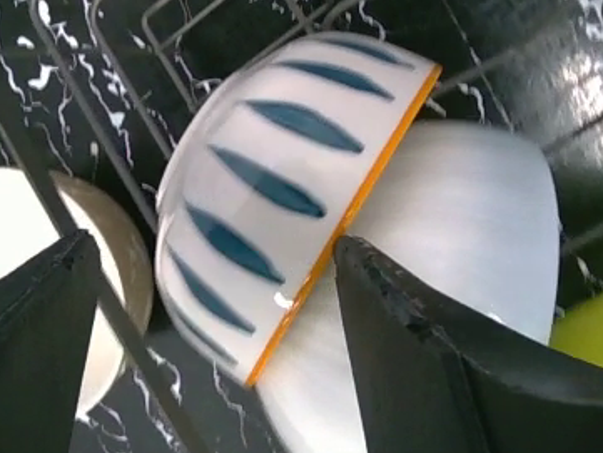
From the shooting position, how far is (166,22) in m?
0.295

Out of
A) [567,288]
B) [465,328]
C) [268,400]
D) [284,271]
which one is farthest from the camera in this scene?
[567,288]

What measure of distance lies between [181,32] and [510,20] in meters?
0.137

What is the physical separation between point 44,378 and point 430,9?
21.6 centimetres

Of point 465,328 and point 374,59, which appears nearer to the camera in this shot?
point 465,328

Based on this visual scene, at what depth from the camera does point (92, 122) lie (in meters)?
0.313

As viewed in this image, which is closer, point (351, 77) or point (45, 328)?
point (45, 328)

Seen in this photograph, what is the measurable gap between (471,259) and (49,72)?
0.254 m

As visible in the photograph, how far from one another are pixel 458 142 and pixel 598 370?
0.298 ft

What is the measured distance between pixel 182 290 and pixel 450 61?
157mm

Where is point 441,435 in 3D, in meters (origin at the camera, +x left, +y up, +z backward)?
(-0.017, -0.026, -0.088)

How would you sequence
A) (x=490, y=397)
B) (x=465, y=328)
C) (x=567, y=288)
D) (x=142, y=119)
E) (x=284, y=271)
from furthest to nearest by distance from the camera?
(x=142, y=119) → (x=567, y=288) → (x=284, y=271) → (x=465, y=328) → (x=490, y=397)

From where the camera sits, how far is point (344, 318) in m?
0.149

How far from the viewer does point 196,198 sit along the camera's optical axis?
166 millimetres

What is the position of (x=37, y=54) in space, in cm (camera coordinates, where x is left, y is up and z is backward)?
(13.7, 8.9, -31.8)

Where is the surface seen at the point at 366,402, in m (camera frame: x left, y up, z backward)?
(-0.012, -0.033, -0.130)

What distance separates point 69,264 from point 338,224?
60mm

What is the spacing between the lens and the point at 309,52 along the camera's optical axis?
17.6 centimetres

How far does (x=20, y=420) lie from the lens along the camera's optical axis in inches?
3.67

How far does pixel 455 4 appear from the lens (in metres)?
0.260

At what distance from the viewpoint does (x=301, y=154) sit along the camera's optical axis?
0.509 feet

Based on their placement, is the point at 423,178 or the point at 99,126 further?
the point at 99,126

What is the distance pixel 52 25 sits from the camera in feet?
1.026
